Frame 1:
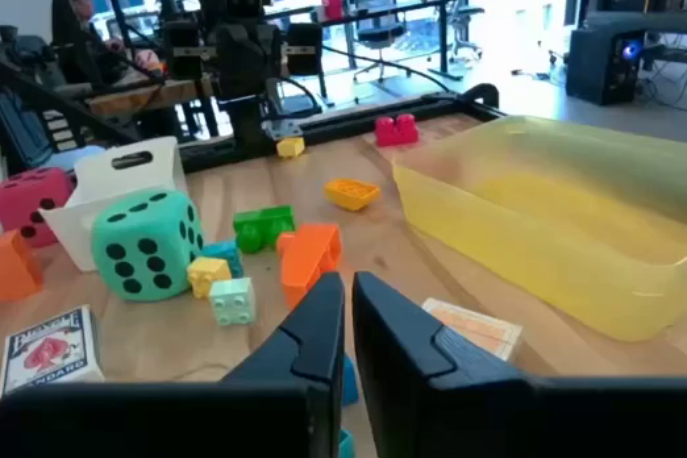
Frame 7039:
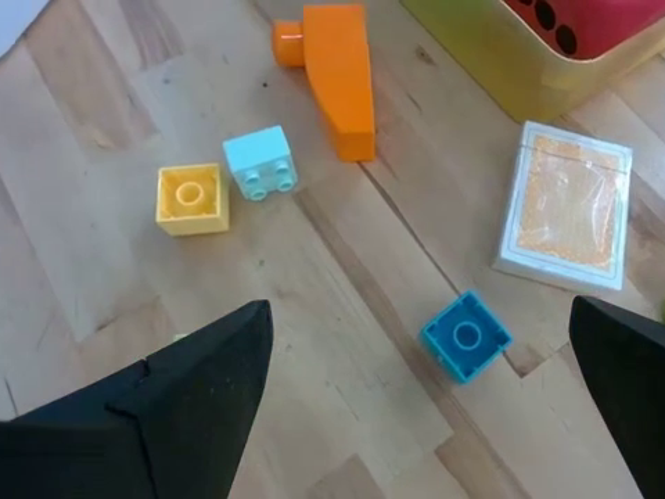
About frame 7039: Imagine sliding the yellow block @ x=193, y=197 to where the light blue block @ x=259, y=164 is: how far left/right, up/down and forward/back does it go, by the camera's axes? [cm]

Right by 3.8 cm, up by 1.6 cm, back by 0.7 cm.

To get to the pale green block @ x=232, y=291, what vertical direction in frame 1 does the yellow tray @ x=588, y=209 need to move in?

Down.

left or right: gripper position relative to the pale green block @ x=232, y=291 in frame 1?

Right.

